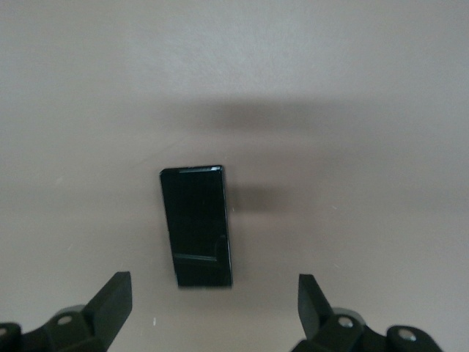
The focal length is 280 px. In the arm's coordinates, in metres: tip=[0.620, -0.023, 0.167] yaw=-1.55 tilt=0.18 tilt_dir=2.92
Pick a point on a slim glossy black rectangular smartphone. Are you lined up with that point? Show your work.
Slim glossy black rectangular smartphone: pixel (193, 190)
Where the gripper would land: (231, 188)
Error right in the picture ≈ -0.043 m
Error up in the picture ≈ 0.001 m
Picture right, in the arm's axes = (cos(yaw), sin(yaw)) = (cos(-1.55), sin(-1.55)) = (0.021, -1.000)
Picture up, in the arm's axes = (-sin(yaw), cos(yaw)) = (1.000, 0.021)
Move = error right × picture right + error up × picture up = -0.043 × (0.021, -1.000) + 0.001 × (1.000, 0.021) = (0.000, 0.043) m
New position = tip + move = (0.620, -0.023) + (0.000, 0.043) = (0.620, 0.020) m
Length of the move = √(0.000² + 0.043²) = 0.043 m
Lined up (within 0.02 m)? 0.043 ≥ 0.02, so no
